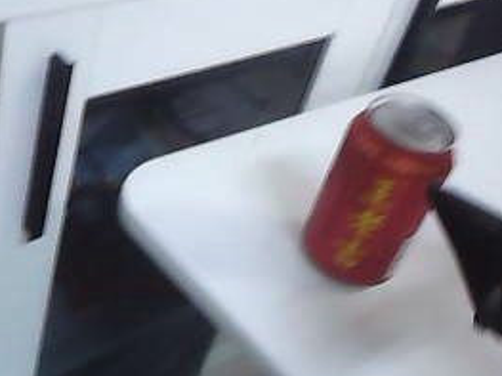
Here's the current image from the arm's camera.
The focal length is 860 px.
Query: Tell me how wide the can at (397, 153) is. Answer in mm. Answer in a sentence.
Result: In reality, the can at (397, 153) is 61 mm wide.
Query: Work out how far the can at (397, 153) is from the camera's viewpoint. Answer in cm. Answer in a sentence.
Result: Measured from the camera, the can at (397, 153) is 48.5 cm away.
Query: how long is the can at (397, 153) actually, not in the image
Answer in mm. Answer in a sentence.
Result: The object referred to as the can at (397, 153) is roughly 122 mm long.
